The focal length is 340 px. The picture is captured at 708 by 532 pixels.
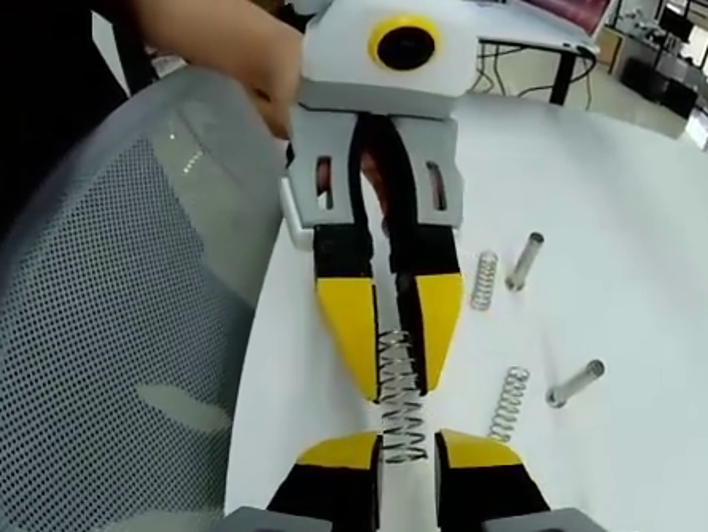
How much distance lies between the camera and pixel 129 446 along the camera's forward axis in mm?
165

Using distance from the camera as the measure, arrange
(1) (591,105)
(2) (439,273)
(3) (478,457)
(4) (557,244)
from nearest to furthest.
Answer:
1. (3) (478,457)
2. (2) (439,273)
3. (4) (557,244)
4. (1) (591,105)

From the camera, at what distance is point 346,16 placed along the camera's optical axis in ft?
0.322

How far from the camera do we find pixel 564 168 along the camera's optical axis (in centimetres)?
36.9

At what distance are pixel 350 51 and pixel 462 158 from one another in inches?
11.98

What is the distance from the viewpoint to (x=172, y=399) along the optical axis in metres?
0.201

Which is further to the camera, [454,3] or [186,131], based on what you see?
[186,131]

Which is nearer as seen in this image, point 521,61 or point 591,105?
point 591,105

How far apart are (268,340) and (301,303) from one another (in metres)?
0.039

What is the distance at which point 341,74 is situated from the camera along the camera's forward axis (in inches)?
4.69

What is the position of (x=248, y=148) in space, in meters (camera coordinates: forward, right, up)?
(0.312, -0.106, 0.116)

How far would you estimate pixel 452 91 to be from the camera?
126 millimetres

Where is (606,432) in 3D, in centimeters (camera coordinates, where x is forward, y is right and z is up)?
(16.8, 17.6, -11.7)

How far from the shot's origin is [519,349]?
22.1cm

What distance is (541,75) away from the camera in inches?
102.80

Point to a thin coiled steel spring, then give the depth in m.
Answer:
(400,391), 0.123 m

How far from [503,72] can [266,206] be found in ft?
10.494

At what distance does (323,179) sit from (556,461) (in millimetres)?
218
